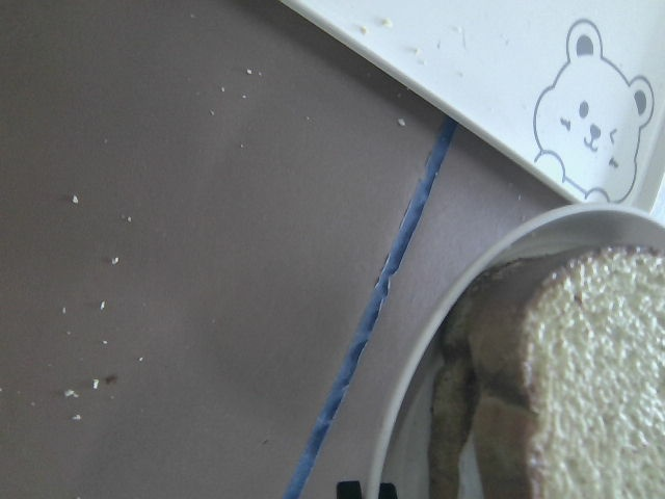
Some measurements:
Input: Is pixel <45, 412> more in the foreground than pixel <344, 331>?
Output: Yes.
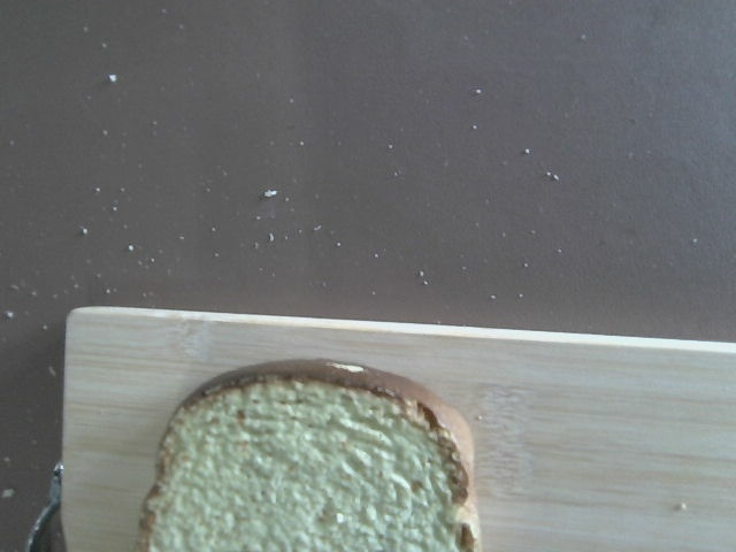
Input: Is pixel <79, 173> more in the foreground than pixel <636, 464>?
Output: No.
